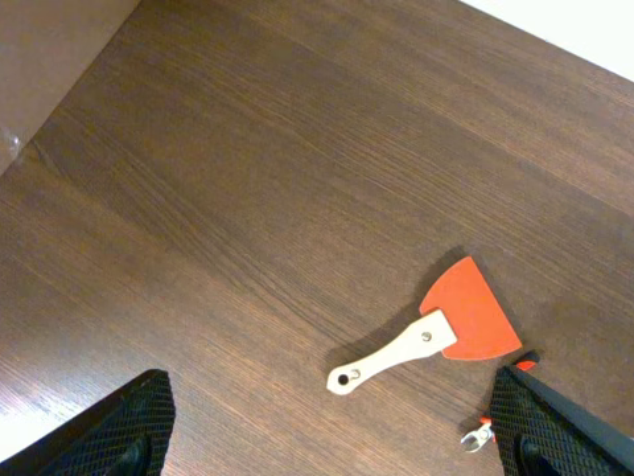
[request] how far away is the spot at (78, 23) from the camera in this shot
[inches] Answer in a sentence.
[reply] The spot at (78, 23) appears at a camera distance of 18.9 inches.
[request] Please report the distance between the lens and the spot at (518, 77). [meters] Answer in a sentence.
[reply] The range from the camera to the spot at (518, 77) is 0.478 meters.
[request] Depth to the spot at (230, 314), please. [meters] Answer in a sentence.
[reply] The camera is separated from the spot at (230, 314) by 0.439 meters.
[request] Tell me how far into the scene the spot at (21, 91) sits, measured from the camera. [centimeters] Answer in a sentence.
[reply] In this image, the depth of the spot at (21, 91) is roughly 46.3 centimeters.
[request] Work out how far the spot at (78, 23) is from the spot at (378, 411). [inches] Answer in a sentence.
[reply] The estimated distance from the spot at (378, 411) to the spot at (78, 23) is 20.4 inches.
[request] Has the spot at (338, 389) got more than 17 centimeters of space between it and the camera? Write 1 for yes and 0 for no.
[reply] 1
